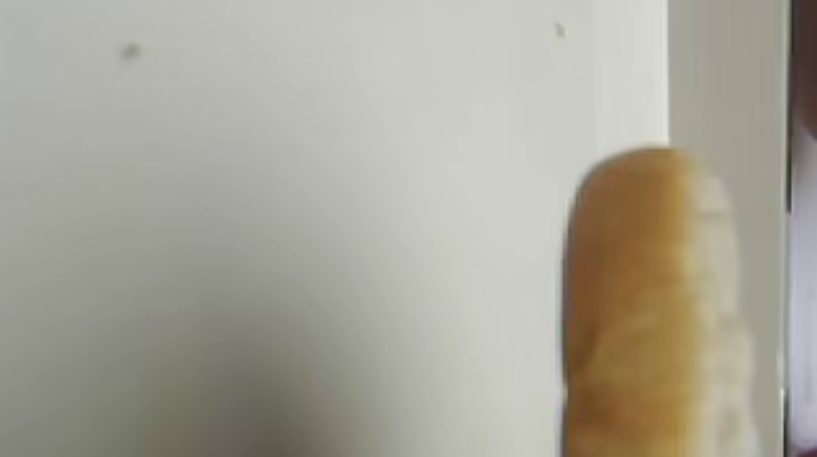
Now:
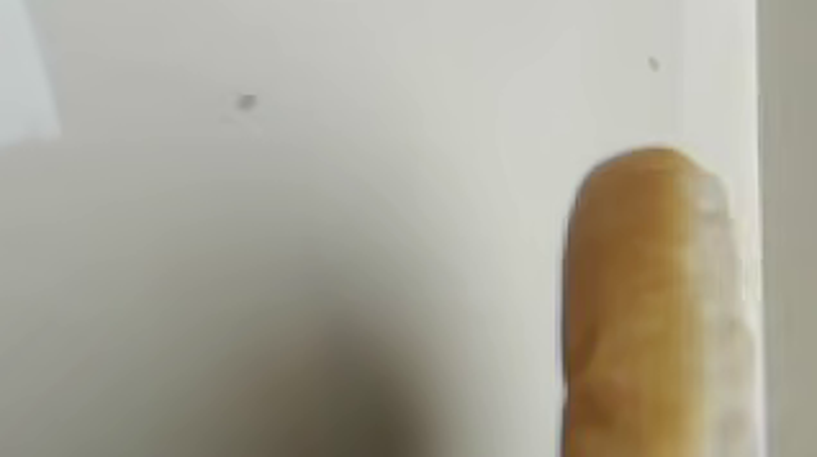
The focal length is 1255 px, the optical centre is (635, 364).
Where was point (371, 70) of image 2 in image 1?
[261, 25]
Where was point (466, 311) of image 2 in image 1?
[361, 272]
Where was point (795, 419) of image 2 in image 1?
hidden
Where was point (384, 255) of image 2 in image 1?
[274, 213]
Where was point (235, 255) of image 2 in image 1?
[115, 207]
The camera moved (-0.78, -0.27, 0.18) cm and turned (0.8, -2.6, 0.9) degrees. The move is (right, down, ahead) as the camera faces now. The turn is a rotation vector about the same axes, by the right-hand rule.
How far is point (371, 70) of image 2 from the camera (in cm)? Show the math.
In image 1: (261, 25)
Lens distortion: small
Corrected for the turn = (261, 25) rotated by (-0.8, 2.6, -0.9) degrees = (318, 53)
Disparity in x = 318 - 371 = -53 px
Pixels from centre = 318 - 635 = -317 px
Depth = (focal length · move right - pixels from centre · move ahead) / disparity = (1255 · (-0.78) - (-317) · 0.18) / (-53) = (-978.9 - (-57.06)) / (-53) = -921.84 / (-53) = 17.4 cm
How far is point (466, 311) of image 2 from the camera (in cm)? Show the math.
In image 1: (361, 272)
Lens distortion: small
Corrected for the turn = (361, 272) rotated by (-0.8, 2.6, -0.9) degrees = (419, 294)
Disparity in x = 419 - 466 = -47 px
Pixels from centre = 419 - 635 = -216 px
Depth = (focal length · move right - pixels from centre · move ahead) / disparity = (1255 · (-0.78) - (-216) · 0.18) / (-47) = (-978.9 - (-38.88)) / (-47) = -940.02 / (-47) = 20.0 cm
